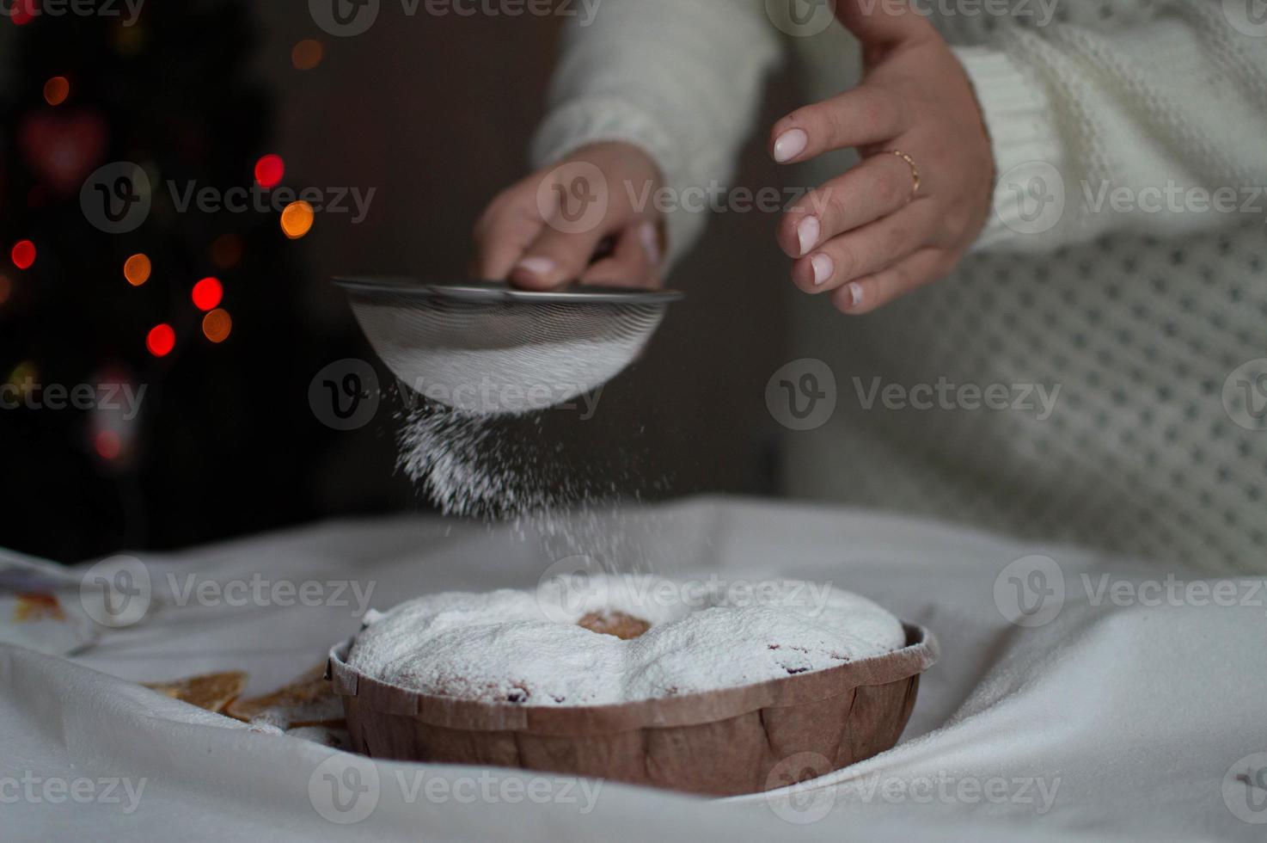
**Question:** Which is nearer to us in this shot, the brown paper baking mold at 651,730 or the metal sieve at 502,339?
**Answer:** Going with the brown paper baking mold.

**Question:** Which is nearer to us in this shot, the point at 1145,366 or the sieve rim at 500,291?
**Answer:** Going with the sieve rim at 500,291.

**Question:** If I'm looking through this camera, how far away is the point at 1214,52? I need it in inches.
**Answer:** 27.7 in.

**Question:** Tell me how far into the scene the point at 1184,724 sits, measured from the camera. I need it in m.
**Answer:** I'd say 0.560 m.

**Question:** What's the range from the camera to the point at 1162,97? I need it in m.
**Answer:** 0.709 m, roughly.

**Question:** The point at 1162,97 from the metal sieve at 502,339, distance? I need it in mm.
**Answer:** My estimate is 312 mm.

